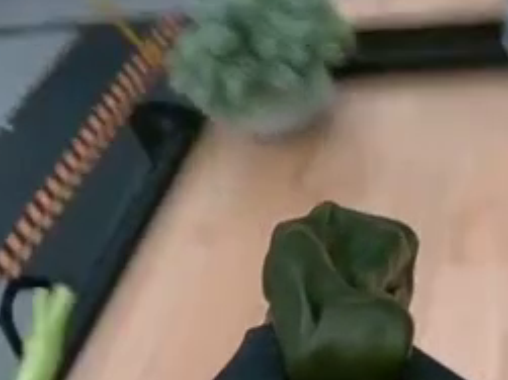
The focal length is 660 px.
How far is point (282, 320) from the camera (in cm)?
9.5
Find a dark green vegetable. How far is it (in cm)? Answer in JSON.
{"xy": [339, 312], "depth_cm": 9.0}
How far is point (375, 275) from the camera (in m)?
0.10
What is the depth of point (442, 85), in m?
0.60
